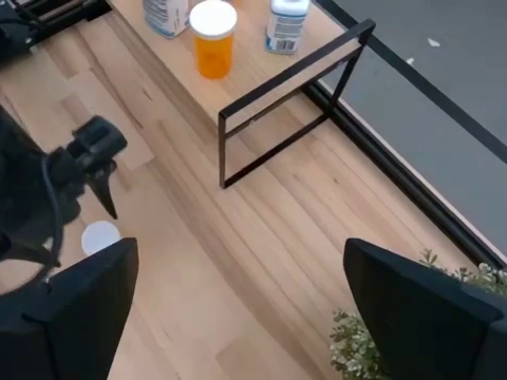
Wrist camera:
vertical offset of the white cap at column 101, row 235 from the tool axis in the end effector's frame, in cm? Down by 13.2 centimeters
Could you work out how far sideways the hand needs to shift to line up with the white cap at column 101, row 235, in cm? Left by 14.0 centimeters
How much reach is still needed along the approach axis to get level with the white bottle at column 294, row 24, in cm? 29.6 centimeters
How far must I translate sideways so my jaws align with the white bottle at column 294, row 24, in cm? Right by 7.3 centimeters
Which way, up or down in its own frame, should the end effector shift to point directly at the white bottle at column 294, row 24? Up
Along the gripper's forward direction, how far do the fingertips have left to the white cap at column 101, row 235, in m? 0.259 meters
